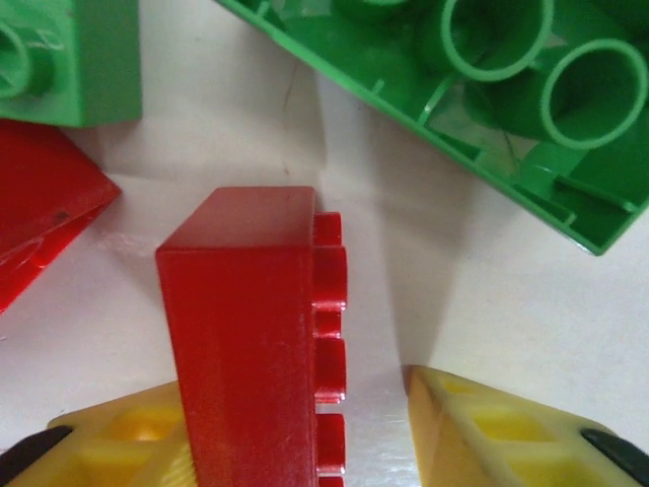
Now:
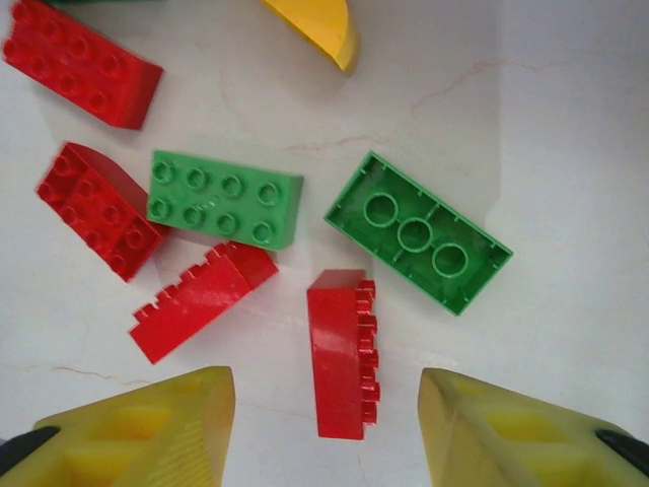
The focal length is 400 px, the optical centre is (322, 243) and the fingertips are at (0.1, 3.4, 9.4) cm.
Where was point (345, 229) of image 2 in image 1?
[289, 31]
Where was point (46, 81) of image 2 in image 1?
out of view
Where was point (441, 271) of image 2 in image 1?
[563, 133]
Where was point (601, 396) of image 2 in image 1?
out of view
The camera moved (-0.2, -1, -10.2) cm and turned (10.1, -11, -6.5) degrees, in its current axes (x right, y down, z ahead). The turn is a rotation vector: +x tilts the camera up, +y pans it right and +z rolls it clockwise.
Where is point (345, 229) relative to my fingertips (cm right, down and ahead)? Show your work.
In image 1: (289, 31)
Lens distortion: small
Corrected for the turn = (289, 31) rotated by (-10.1, 11, 6.5) degrees = (385, 115)
Shift in y = 115 - 229 = -114 px
Pixels from centre = 115 - 243 = -128 px
Depth = (focal length × move down - pixels from centre × move ahead) / shift = (400 × (-1) - (-128) × (-10.2)) / (-114) = (-400 - 1305.6) / (-114) = -1705.6 / (-114) = 15.0 cm
Right of the camera = (x - centre x) × depth / focal length = (345 - 322) × 15.0 / 400 = 0.9 cm
Down from the camera = (y - centre y) × depth / focal length = (229 - 243) × 15.0 / 400 = -0.5 cm
Offset = (right, down, depth) - fingertips = (0.9, -0.5, 15.0) - (0.1, 3.4, 9.4) = (0.8, -3.9, 5.6) cm
If I closed now, would that point be between the fingertips? no
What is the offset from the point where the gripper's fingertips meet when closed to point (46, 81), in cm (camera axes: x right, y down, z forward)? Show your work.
In image 1: out of view, so can't triangulate
Estimated depth ≈ 17.4 cm
Right of the camera ≈ -12.2 cm
Down from the camera ≈ -7.1 cm
Offset = (right, down, depth) - fingertips = (-12.2, -7.1, 17.4) - (0.1, 3.4, 9.4) = (-12.3, -10.5, 8.0) cm
If I closed now, would that point be between the fingertips? no
